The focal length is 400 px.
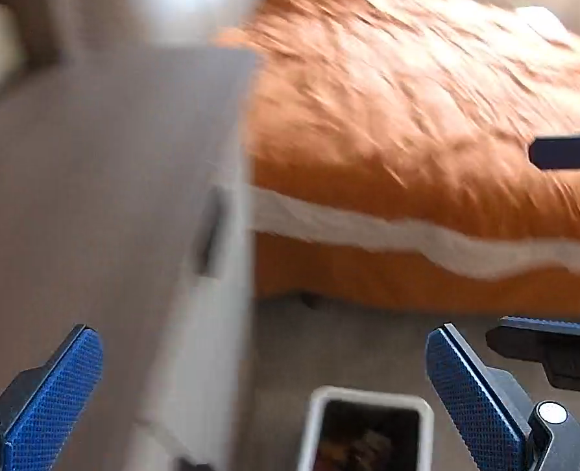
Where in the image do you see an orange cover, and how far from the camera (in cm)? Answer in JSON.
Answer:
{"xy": [440, 126], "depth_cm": 78.4}

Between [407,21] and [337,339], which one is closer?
[337,339]

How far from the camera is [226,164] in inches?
10.59

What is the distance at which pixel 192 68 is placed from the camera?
32.3cm

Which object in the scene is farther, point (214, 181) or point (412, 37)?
point (412, 37)

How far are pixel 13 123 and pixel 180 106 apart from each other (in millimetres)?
146

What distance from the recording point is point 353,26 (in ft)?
3.885

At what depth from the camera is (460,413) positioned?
0.292 feet

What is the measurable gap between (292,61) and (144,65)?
687 millimetres

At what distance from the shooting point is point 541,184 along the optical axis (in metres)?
0.682

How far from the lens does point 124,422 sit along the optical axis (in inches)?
4.92

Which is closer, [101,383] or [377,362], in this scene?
[101,383]

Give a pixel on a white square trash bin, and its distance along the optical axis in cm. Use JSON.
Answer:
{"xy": [362, 458], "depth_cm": 73.9}

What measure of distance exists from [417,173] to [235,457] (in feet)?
2.340

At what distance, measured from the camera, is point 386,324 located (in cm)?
105.7

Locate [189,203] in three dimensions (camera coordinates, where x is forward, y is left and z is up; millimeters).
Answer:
(205, 53, 17)

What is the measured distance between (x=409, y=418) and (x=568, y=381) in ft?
2.121

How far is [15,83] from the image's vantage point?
31.3 centimetres

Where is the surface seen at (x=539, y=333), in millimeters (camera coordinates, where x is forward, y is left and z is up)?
(99, -74, -29)
